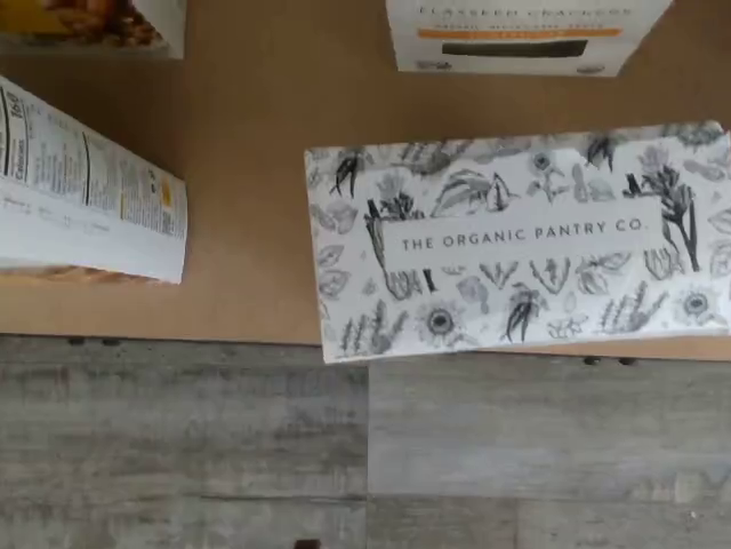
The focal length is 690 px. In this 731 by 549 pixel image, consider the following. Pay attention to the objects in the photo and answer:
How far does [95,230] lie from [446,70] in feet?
0.676

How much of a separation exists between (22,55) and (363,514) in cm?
34.6

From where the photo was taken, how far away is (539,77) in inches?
15.05

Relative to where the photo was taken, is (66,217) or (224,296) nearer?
(66,217)

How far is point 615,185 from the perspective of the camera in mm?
190

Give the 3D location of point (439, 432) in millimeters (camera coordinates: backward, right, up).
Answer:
(-451, 42, -95)

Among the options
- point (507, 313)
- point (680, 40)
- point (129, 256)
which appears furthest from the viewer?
point (680, 40)

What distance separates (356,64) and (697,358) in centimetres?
24.7

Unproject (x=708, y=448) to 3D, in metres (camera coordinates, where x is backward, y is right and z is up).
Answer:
(-0.438, 0.211, -0.102)

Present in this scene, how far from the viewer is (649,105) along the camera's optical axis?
37.9 centimetres

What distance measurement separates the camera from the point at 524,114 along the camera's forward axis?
0.382 meters

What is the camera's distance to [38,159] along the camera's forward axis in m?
0.236

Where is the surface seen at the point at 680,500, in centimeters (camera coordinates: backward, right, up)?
(-43.8, 19.2, -13.4)

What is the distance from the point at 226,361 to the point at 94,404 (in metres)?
0.095

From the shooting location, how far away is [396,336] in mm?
200

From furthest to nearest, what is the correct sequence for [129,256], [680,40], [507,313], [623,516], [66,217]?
[623,516] > [680,40] > [129,256] > [66,217] > [507,313]

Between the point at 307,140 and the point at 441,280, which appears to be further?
the point at 307,140

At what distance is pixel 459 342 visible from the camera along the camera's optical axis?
0.199 m

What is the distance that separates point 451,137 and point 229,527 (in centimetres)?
28.8

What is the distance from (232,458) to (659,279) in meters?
0.340

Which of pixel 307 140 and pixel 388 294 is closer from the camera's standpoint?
pixel 388 294

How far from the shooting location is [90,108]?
0.397m

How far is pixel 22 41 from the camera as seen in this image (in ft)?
1.226
